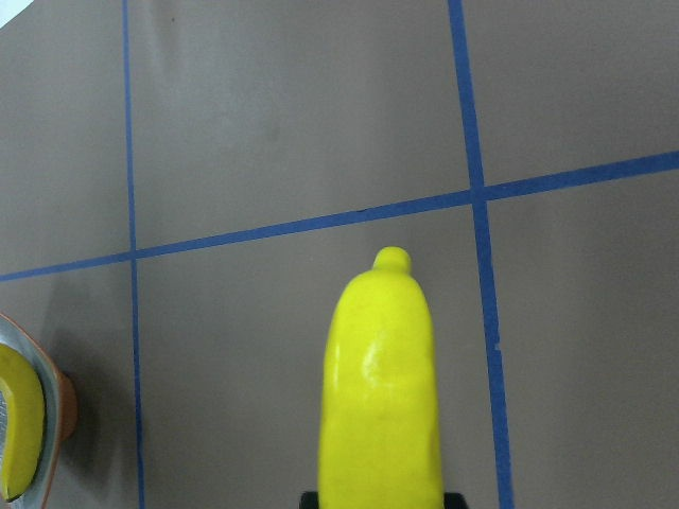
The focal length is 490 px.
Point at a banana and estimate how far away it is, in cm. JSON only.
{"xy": [378, 450], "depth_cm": 12.8}
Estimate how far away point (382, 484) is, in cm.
12.7
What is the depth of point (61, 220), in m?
0.652
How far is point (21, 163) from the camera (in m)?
0.722
